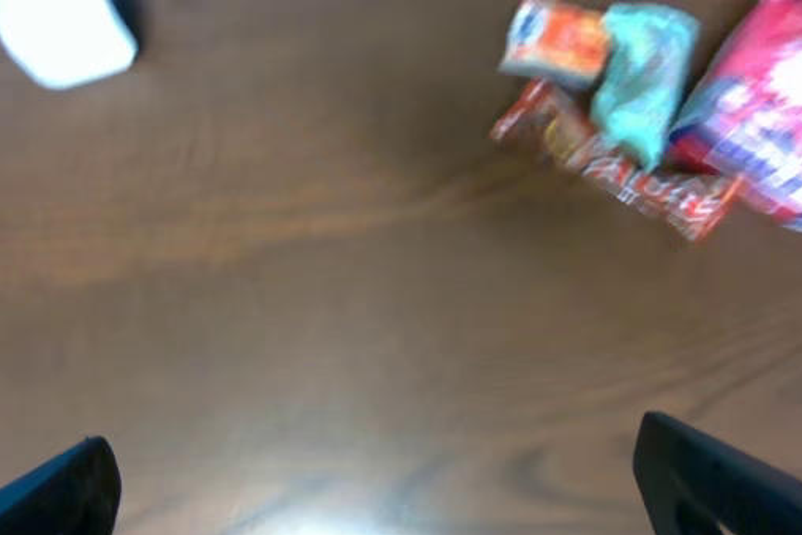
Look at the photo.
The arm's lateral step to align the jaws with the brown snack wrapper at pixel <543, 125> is 0.134 m right.
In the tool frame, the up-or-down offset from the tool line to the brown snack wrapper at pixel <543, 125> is 0.019 m up.
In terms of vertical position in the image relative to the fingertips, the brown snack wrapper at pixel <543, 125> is further up.
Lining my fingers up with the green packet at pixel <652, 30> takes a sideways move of 0.213 m right.
